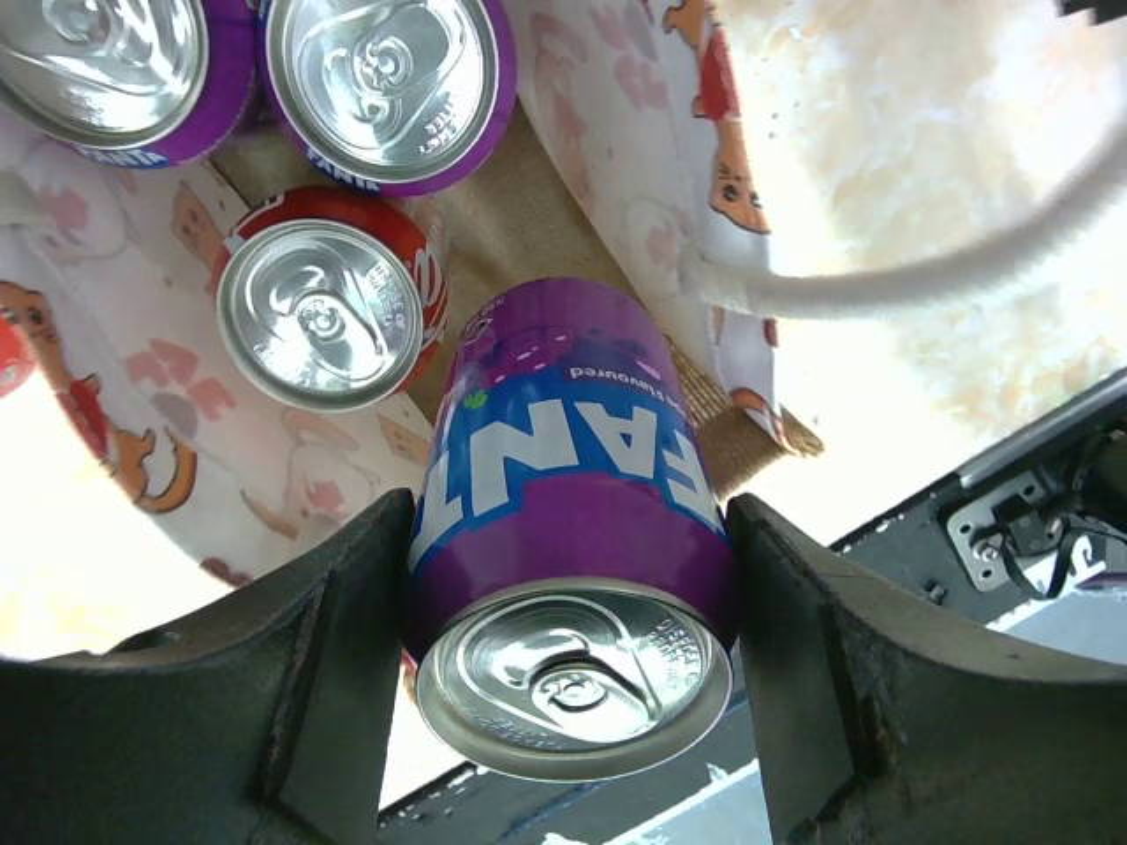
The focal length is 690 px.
the purple can near <573, 581> measured length (mm)	110
farther target (the purple can near <573, 581>, the red can near <326, 286>)	red can
object width the purple can near <573, 581> (mm)	54
the red can near <326, 286> measured width (mm)	62
